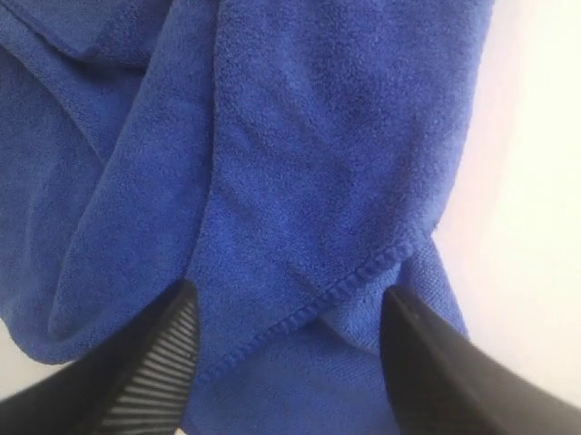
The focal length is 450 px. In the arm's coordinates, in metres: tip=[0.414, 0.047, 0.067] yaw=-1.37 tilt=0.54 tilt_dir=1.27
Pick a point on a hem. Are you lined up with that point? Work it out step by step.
Hem: at (363, 276)
Going straight down, the gripper lands at: (341, 280)
Error right in the image: about 0.008 m
Error up in the image: about 0.003 m
Image right, in the arm's axes = (cos(yaw), sin(yaw)) = (cos(-1.37), sin(-1.37)) = (0.199, -0.980)
Image up, in the arm's axes = (-sin(yaw), cos(yaw)) = (0.980, 0.199)
Move = error right * image right + error up * image up = 0.008 * (0.199, -0.980) + 0.003 * (0.980, 0.199) = (0.005, -0.007) m
Goal = tip + move = (0.414, 0.047) + (0.005, -0.007) = (0.419, 0.040) m
Length of the move = sqrt(0.005^2 + (-0.007)^2) = 0.009 m
Lined up (within 0.02 m)? 0.009 < 0.02, so yes
